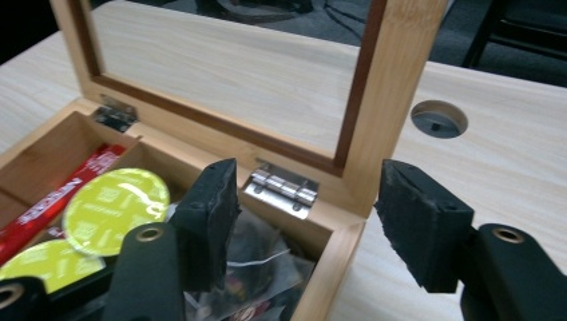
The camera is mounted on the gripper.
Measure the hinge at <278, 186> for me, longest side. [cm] About 3.8 centimeters
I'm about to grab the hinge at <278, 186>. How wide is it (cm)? About 2.0 centimeters
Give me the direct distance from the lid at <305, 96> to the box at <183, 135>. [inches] About 6.3 inches
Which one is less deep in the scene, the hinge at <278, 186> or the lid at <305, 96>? The hinge
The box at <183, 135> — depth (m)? About 0.184 meters
